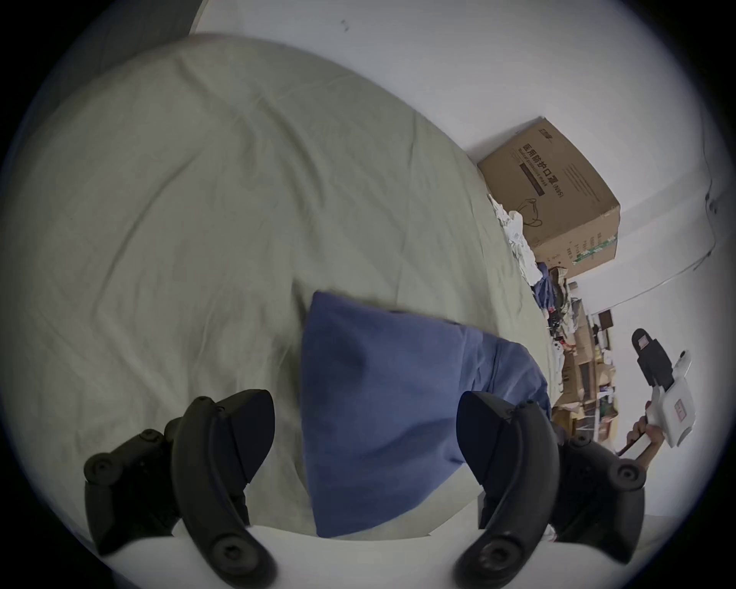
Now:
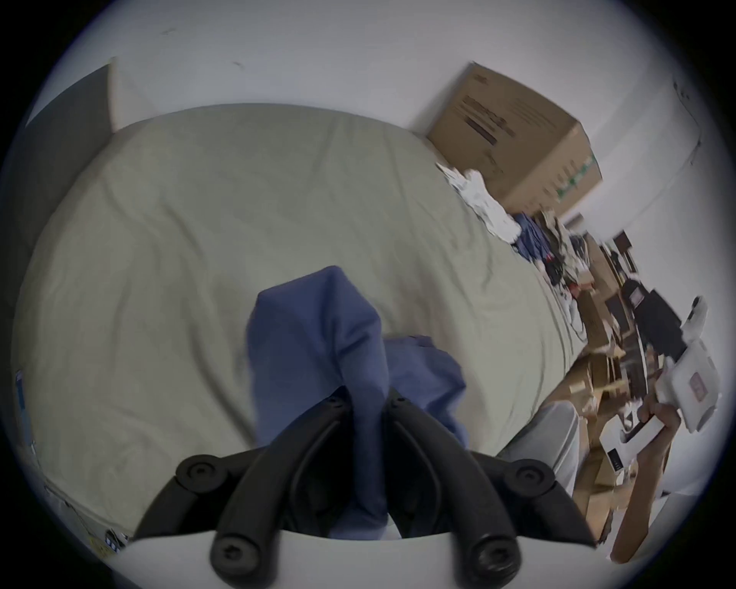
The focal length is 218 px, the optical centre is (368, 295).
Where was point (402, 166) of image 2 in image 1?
[468, 184]
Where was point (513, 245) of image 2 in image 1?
[532, 288]
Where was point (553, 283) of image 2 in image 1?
[550, 333]
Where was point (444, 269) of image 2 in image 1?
[499, 289]
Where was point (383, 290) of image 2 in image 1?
[468, 289]
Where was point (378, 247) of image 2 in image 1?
[463, 248]
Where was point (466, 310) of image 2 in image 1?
[509, 330]
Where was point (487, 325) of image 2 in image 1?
hidden
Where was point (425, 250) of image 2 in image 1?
[489, 266]
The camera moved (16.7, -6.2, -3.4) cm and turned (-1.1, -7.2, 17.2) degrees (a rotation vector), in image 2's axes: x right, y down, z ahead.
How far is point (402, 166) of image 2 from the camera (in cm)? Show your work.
In image 1: (468, 184)
Lens distortion: too large to triangulate
Depth ≈ 58.5 cm
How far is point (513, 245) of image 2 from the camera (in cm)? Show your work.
In image 1: (532, 288)
Lens distortion: too large to triangulate
Depth ≈ 62.5 cm
